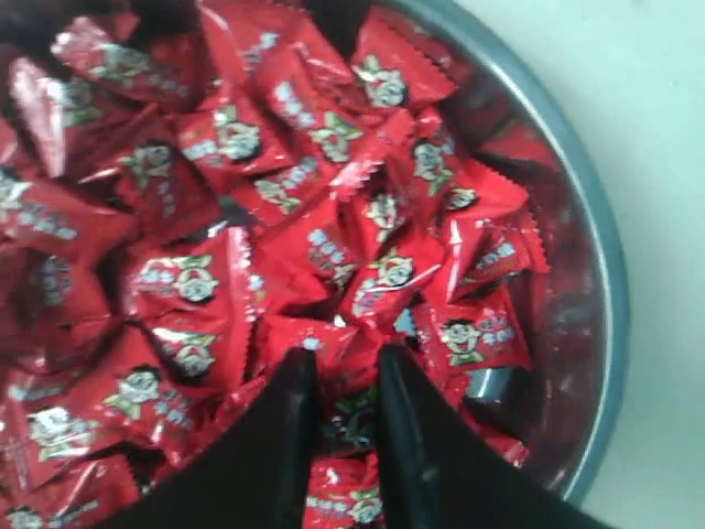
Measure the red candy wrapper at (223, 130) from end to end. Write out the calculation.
Real size ≈ 2.6 cm
Edges: (204, 101), (252, 174)
Apparent size = √((252 - 204)² + (174 - 101)²) = 87 px
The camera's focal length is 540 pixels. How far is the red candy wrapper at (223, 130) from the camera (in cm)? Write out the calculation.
Distance = focal length · real size / apparent size = 540 · 2.6 / 87 = 16.1 cm
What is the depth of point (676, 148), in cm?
18.7
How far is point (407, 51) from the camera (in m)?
0.146
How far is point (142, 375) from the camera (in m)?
0.163
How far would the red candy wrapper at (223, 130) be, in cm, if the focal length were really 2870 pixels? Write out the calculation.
Distance = focal length · real size / apparent size = 2870 · 2.6 / 87 = 85.8 cm
